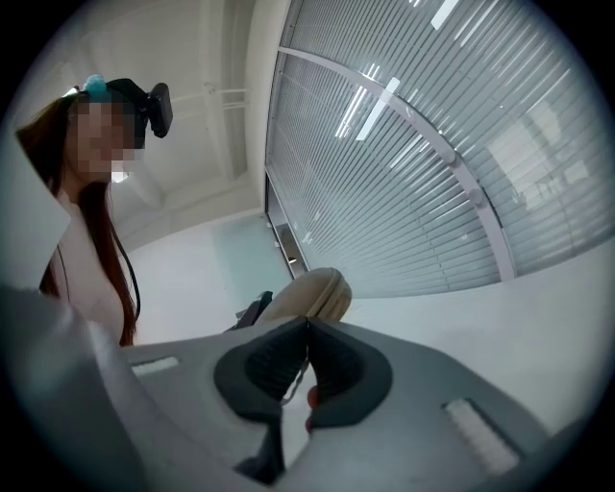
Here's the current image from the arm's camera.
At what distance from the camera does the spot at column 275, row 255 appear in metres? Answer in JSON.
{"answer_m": 2.28}
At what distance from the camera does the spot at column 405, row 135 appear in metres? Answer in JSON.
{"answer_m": 0.29}
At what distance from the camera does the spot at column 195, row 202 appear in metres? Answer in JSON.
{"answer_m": 2.45}
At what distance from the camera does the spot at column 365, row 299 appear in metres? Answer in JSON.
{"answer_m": 0.65}
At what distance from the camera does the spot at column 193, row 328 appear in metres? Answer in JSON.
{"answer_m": 1.61}
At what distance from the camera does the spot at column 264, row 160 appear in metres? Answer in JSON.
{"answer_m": 1.45}
